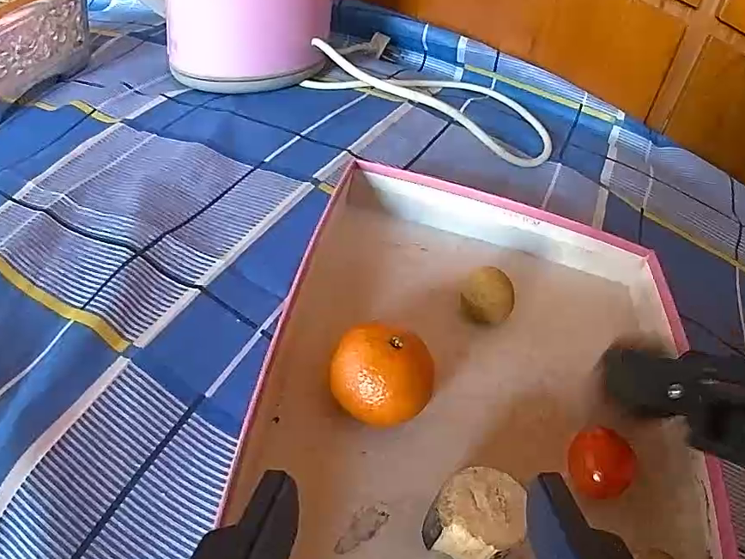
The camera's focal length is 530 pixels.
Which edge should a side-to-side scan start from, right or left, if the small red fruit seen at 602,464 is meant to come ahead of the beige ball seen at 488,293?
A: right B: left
A: right
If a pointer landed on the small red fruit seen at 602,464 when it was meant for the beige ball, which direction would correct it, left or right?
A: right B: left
B: left
